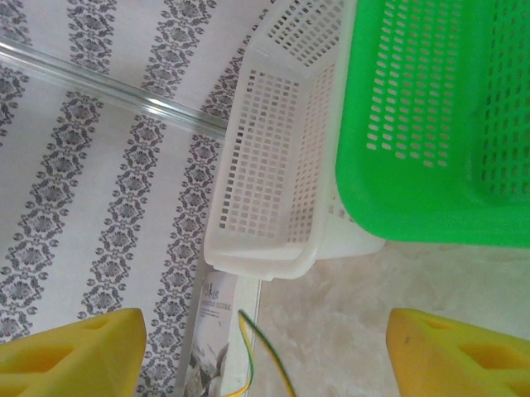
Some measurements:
### The green basket near (433, 160): how far in front of the fingers, along the direction the hand points (centimeters)?
About 16 centimetres, forward only.

### Along the gripper's pointing direction, would the white basket near (278, 218) lie beyond a 49 centimetres advance?
No.

### right shift needed to reach the green basket near (433, 160)?
Yes.

### Compared with the jaws, is the white basket near (278, 218) on the left or the right?
It's right for the white basket near (278, 218).

